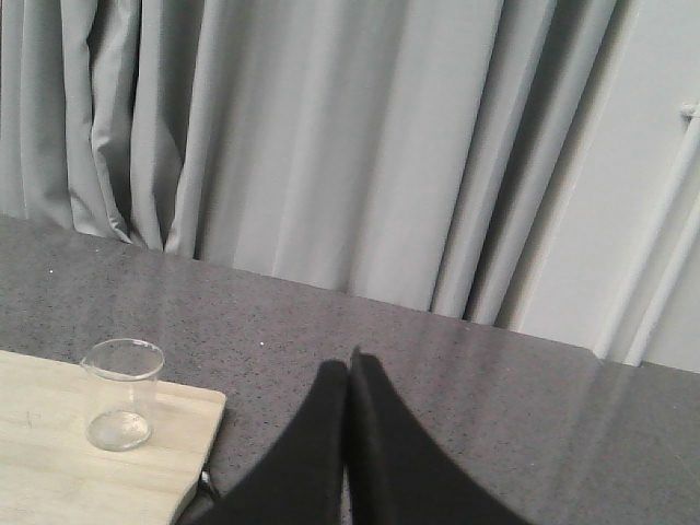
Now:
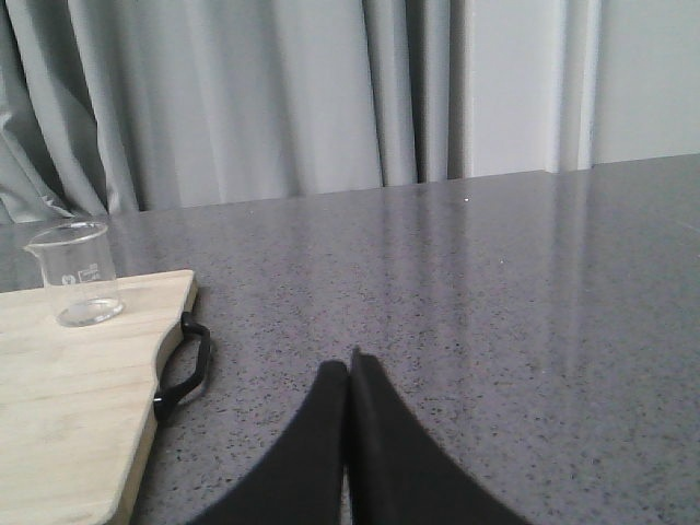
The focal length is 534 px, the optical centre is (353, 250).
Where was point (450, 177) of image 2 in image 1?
[495, 325]
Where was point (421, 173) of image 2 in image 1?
[469, 311]
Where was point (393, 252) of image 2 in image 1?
hidden
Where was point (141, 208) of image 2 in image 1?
[196, 255]
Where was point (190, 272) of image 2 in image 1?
[223, 398]
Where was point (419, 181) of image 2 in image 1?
[464, 318]
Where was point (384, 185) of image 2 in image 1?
[430, 310]
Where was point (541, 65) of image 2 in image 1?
[623, 254]
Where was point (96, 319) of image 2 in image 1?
[122, 445]
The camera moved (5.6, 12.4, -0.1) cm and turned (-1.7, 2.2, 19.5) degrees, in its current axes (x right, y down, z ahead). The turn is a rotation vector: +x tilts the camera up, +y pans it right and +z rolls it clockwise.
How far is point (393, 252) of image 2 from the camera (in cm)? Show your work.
Match in image 1: hidden, so can't triangulate
Depth: about 51.8 cm
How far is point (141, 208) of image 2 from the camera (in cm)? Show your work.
Match in image 1: (196, 255)
Lens distortion: small
Corrected for the turn = (196, 255) rotated by (1.7, -2.2, -19.5) degrees = (182, 296)
Parallax in y = 296 - 208 = 88 px
Pixels from centre = 296 - 250 = 46 px
Depth = (focal length * move down - pixels from centre * move ahead) / parallax = (534 * 12.4 - 46 * (-0.1)) / 88 = (6621.6 - (-4.6)) / 88 = 6626.2 / 88 = 75.3 cm
